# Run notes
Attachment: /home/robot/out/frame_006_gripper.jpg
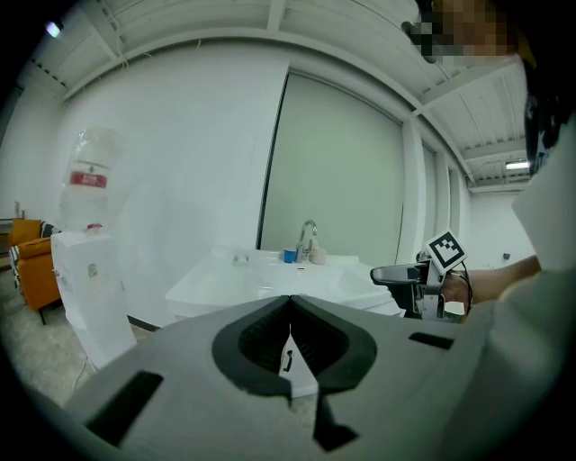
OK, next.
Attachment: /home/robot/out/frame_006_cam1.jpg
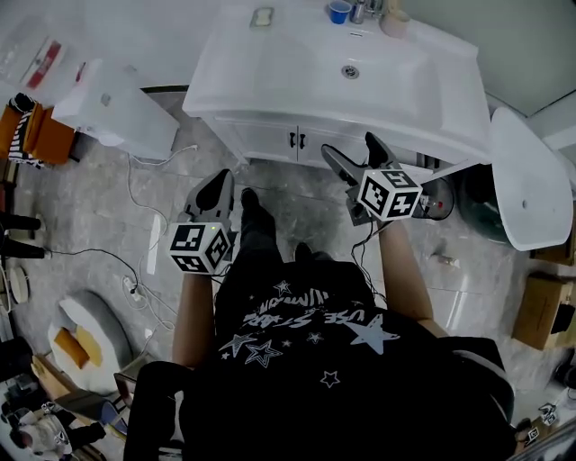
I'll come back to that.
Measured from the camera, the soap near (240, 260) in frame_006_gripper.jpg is 25.6 inches away.
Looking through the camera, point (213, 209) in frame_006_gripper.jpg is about 28.7 inches away.
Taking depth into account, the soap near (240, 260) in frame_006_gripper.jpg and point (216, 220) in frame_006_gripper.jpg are 11.4 inches apart.
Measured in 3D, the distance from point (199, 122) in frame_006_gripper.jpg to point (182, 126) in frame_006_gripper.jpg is 5.2 inches.
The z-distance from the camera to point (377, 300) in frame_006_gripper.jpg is 16.4 inches.
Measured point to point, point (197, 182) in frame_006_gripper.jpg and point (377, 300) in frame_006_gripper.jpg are 41.9 inches apart.
